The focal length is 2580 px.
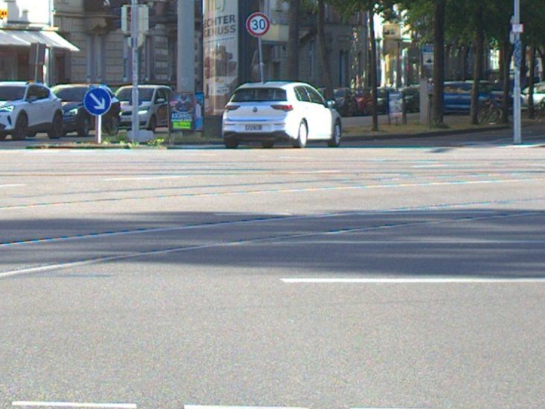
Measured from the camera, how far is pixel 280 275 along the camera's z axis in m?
17.5

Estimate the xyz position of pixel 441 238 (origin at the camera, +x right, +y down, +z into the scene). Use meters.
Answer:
(1.35, 0.27, 20.83)

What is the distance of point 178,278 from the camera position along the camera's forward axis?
17159 mm

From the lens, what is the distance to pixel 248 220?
23017 mm

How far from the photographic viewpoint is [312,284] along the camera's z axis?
1689 centimetres

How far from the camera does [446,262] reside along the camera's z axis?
18.6 metres

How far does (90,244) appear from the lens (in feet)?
64.9

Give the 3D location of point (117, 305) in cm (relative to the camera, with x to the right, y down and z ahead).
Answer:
(-92, 59, 1527)

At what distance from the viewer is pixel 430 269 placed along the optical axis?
18.0 m

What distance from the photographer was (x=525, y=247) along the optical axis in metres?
20.2

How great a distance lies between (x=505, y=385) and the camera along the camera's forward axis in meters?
12.0
